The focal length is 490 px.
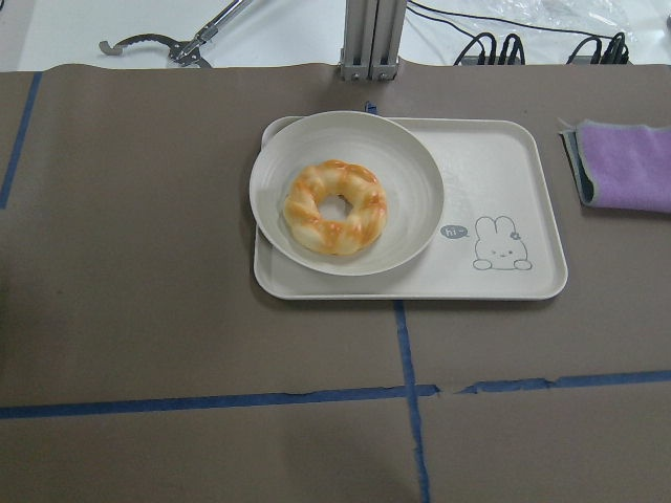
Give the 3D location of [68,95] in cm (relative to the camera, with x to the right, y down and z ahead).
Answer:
(-31.4, -18.6, 57.1)

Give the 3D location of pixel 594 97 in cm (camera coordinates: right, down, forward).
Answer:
(32.1, -19.4, 60.4)

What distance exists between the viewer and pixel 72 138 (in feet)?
1.783

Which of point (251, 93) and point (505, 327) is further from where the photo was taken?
point (251, 93)

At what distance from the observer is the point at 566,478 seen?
16.13 inches

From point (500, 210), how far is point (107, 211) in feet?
1.355

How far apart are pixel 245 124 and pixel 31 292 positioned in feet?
0.923

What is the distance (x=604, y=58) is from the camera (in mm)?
717

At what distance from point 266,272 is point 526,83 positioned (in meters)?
0.408

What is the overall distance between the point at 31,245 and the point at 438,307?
40.7cm

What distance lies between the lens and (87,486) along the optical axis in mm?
392

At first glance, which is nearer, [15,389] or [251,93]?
[15,389]

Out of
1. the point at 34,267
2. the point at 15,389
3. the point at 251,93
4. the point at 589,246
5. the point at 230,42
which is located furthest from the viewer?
the point at 230,42

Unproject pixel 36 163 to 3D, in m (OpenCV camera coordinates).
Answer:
(-0.325, -0.098, 0.527)

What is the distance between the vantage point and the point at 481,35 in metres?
0.680

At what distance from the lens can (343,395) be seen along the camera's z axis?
1.418ft

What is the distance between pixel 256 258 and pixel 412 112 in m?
0.264

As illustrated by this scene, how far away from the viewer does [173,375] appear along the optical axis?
434 millimetres

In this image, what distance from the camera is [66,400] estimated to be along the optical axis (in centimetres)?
42.0

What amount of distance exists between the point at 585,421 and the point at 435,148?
1.036 ft

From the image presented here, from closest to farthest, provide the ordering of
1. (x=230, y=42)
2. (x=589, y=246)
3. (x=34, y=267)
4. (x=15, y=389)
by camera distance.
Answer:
(x=15, y=389), (x=34, y=267), (x=589, y=246), (x=230, y=42)

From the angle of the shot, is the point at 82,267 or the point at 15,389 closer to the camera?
the point at 15,389

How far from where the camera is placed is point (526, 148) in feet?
1.836
